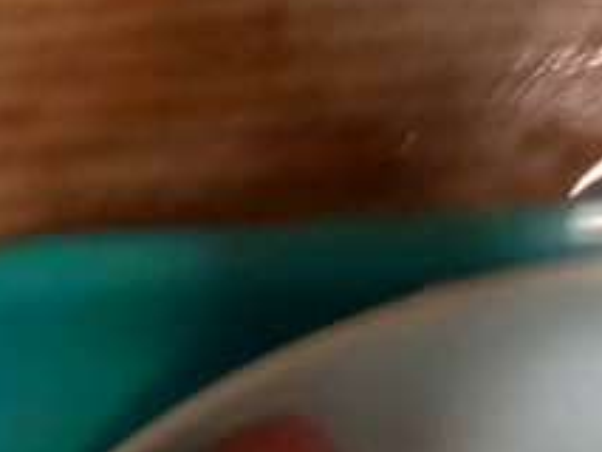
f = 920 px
Operator: Point (569, 88) — depth in m? Use a full sentence.
Robot: Point (569, 88) sits 0.101 m from the camera.
Operator: Give me the depth of point (450, 134). Measure in m. Use a full sentence.
Robot: The depth of point (450, 134) is 0.103 m.
Operator: Not the pixel distance, the real one: how far is point (83, 29) from point (380, 32) in m? Use a full sentence.
Robot: Point (83, 29) and point (380, 32) sit about 0.035 m from each other.
Operator: Guess how far point (380, 32) is from the lens. Measure in m. Use a full sentence.
Robot: The image puts point (380, 32) at a depth of 0.103 m.
Operator: So how far away from us is point (83, 29) in this picture in m? Use a full sentence.
Robot: The estimated depth of point (83, 29) from the camera is 0.108 m.
Operator: Checking: how far is point (250, 385) from my camera right now in m? Use a full sentence.
Robot: From the lens, point (250, 385) is about 0.089 m away.
Operator: Estimate depth: point (382, 298). Measure in m. Use a full sentence.
Robot: The range from the camera to point (382, 298) is 0.089 m.
